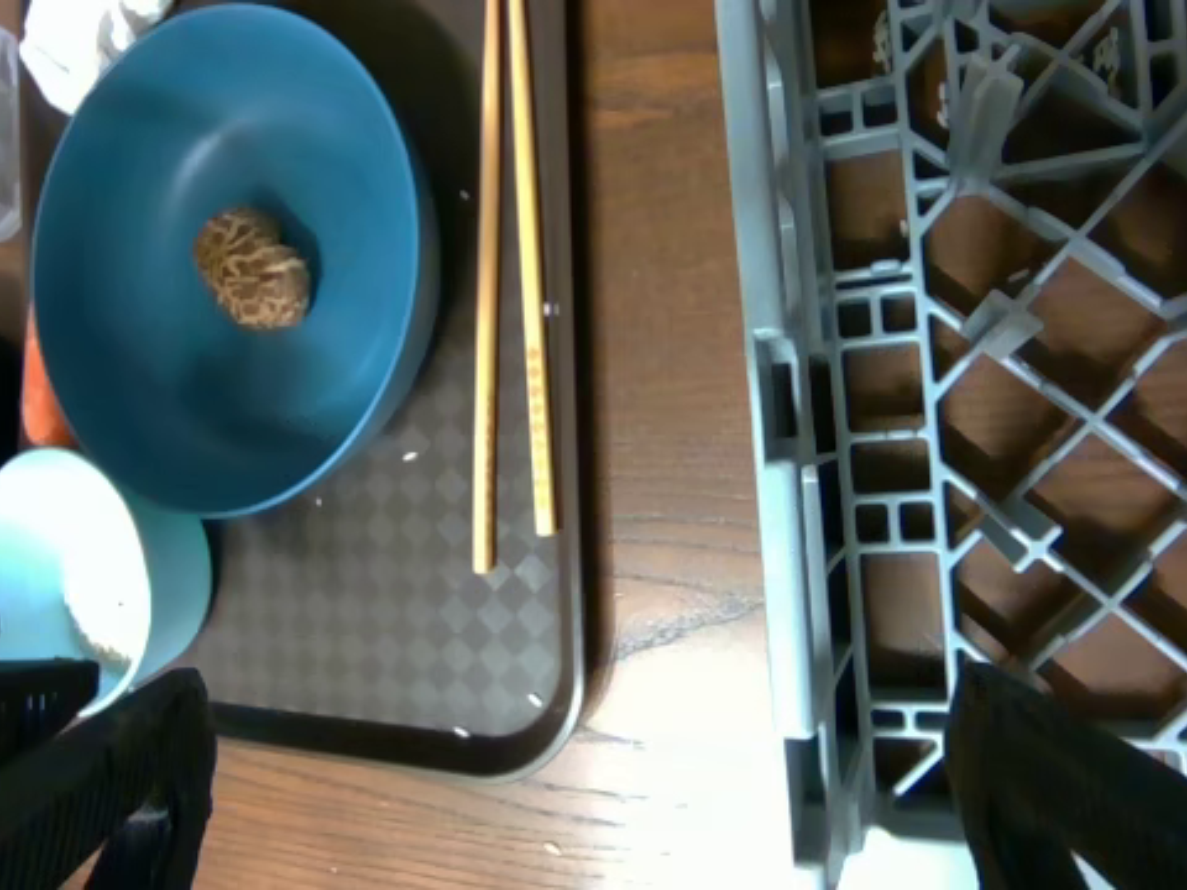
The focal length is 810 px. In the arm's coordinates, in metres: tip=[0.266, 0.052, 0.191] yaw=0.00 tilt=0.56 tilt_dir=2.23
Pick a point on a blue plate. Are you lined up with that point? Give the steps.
Blue plate: pixel (149, 372)
Where the gripper would land: (794, 543)
Error right in the picture: about -0.292 m
Error up in the picture: about 0.067 m
Picture right, in the arm's axes = (cos(yaw), sin(yaw)) = (cos(0.00), sin(0.00)) = (1.000, 0.000)
Picture up, in the arm's axes = (-sin(yaw), cos(yaw)) = (0.000, 1.000)
Move = error right * picture right + error up * picture up = -0.292 * (1.000, 0.000) + 0.067 * (0.000, 1.000) = (-0.292, 0.067) m
New position = tip + move = (0.266, 0.052) + (-0.292, 0.067) = (-0.026, 0.119) m
Distance to move = sqrt((-0.292)^2 + 0.067^2) = 0.300 m
Lined up (within 0.02 m)? 0.300 >= 0.02, so no
